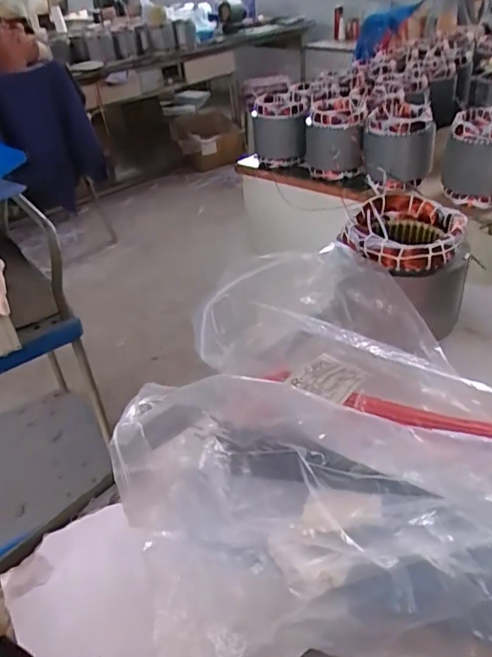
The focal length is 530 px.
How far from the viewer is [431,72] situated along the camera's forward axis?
1613 millimetres

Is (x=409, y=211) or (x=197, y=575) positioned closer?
(x=197, y=575)

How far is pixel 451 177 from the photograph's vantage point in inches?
44.87

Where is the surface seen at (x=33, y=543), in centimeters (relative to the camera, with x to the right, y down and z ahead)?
(-19.7, 20.0, 49.0)

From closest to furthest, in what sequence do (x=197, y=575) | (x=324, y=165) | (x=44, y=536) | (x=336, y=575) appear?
1. (x=336, y=575)
2. (x=197, y=575)
3. (x=44, y=536)
4. (x=324, y=165)

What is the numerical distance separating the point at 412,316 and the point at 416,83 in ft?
3.958

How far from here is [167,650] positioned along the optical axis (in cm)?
33.5

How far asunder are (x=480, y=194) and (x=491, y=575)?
0.979m

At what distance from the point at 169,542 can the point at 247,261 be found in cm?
26.3

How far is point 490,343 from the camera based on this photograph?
0.685m

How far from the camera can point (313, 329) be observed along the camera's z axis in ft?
1.710

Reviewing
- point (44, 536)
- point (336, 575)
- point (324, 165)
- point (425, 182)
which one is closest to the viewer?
point (336, 575)

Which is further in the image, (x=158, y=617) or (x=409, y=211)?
(x=409, y=211)

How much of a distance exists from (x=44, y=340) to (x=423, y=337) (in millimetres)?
782

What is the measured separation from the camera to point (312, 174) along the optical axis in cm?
144.6

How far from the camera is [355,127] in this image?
4.283 feet

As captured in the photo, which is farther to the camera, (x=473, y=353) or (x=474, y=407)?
(x=473, y=353)

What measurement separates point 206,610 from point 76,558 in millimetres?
199

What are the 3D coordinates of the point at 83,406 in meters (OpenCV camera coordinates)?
(-0.480, 0.231, 1.558)

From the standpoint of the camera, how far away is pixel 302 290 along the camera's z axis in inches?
21.06

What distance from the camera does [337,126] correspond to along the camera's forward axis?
4.338ft

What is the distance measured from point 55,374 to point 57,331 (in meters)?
0.698

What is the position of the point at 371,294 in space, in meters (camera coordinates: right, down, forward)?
(0.139, -0.038, 0.582)
